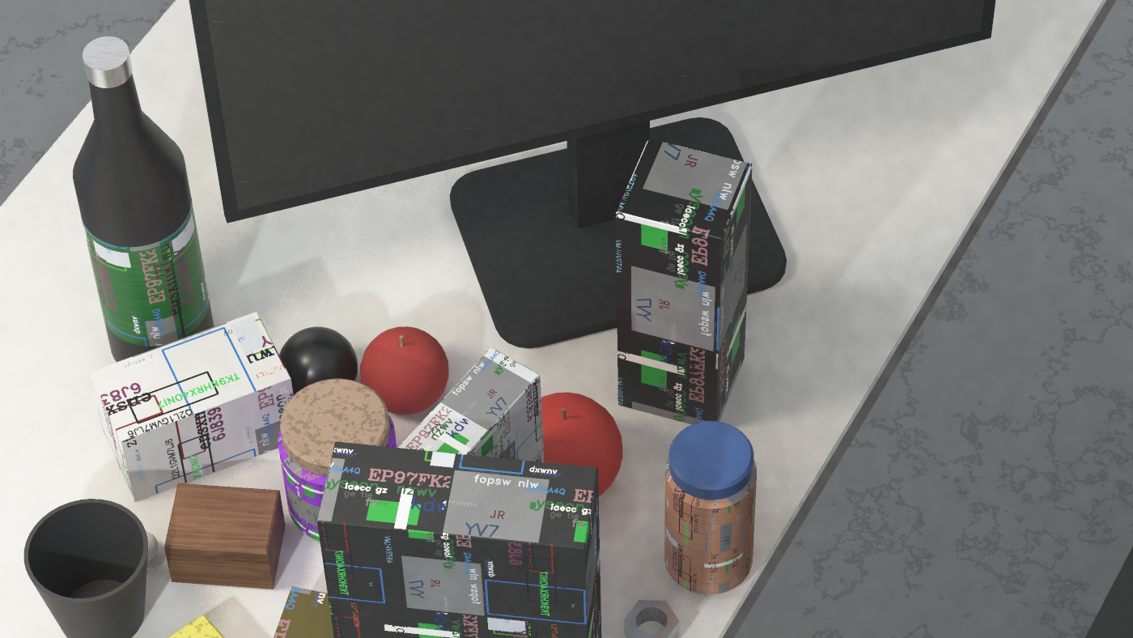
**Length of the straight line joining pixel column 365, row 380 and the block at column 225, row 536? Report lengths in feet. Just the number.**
0.5

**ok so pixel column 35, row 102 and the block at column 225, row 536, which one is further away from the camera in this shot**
pixel column 35, row 102

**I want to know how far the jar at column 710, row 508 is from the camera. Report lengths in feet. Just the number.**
6.7

